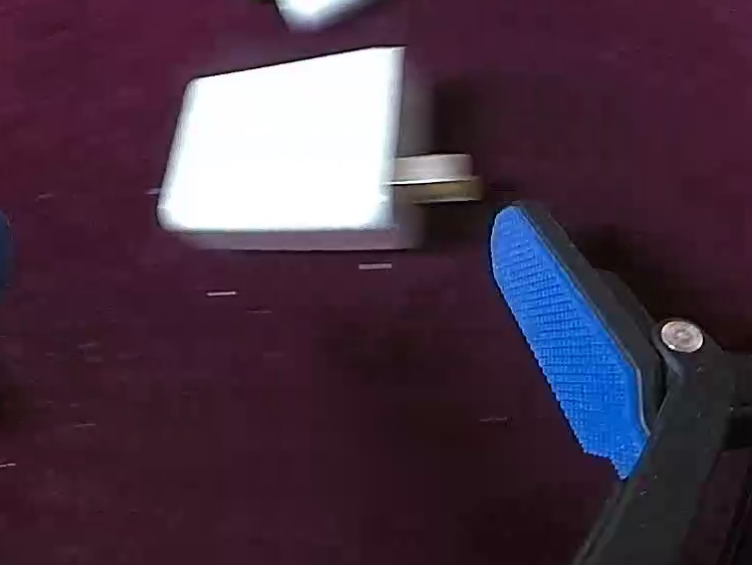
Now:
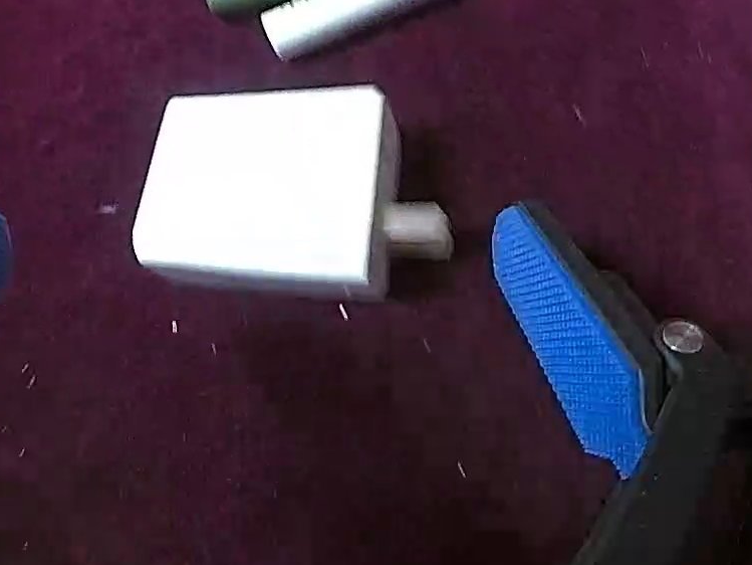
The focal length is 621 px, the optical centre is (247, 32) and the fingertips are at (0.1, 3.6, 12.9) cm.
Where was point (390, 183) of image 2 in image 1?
[414, 137]
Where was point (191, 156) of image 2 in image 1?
[216, 131]
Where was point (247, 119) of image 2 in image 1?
[266, 90]
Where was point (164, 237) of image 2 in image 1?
[192, 208]
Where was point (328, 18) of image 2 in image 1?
out of view
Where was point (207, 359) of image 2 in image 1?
[247, 318]
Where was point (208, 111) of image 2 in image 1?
[230, 87]
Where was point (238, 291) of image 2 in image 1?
[275, 250]
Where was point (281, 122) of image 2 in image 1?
[297, 89]
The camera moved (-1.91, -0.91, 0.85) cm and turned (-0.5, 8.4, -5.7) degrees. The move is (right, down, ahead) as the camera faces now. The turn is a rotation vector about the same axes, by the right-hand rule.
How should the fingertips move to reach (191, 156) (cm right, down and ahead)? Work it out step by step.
Match in image 1: (216, 131)
Lens distortion: small
Without the rotation = (216, 131) rotated by (0.5, -8.4, 5.7) degrees = (114, 119)
Disparity in x = 114 - 191 = -77 px
Pixels from centre = 114 - 247 = -133 px
Depth = (focal length * move right - pixels from centre * move ahead) / disparity = (621 * (-1.91) - (-133) * 0.85) / (-77) = (-1186.11 - (-113.05)) / (-77) = -1073.06 / (-77) = 13.9 cm
Right of the camera = (x - centre x) * depth / focal length = (191 - 247) * 13.9 / 621 = -1.3 cm
Down from the camera = (y - centre y) * depth / focal length = (156 - 32) * 13.9 / 621 = 2.8 cm
Offset = (right, down, depth) - fingertips = (-1.3, 2.8, 13.9) - (0.1, 3.6, 12.9) = (-1.4, -0.8, 1.0) cm
Between the fingers? maybe
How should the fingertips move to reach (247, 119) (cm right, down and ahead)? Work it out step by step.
Match in image 1: (266, 90)
Lens distortion: small
Without the rotation = (266, 90) rotated by (0.5, -8.4, 5.7) degrees = (169, 82)
Disparity in x = 169 - 247 = -78 px
Pixels from centre = 169 - 247 = -78 px
Depth = (focal length * move right - pixels from centre * move ahead) / disparity = (621 * (-1.91) - (-78) * 0.85) / (-78) = (-1186.11 - (-66.3)) / (-78) = -1119.81 / (-78) = 14.4 cm
Right of the camera = (x - centre x) * depth / focal length = (247 - 247) * 14.4 / 621 = 0.0 cm
Down from the camera = (y - centre y) * depth / focal length = (119 - 32) * 14.4 / 621 = 2.0 cm
Offset = (right, down, depth) - fingertips = (0.0, 2.0, 14.4) - (0.1, 3.6, 12.9) = (-0.1, -1.6, 1.5) cm
Between the fingers? no
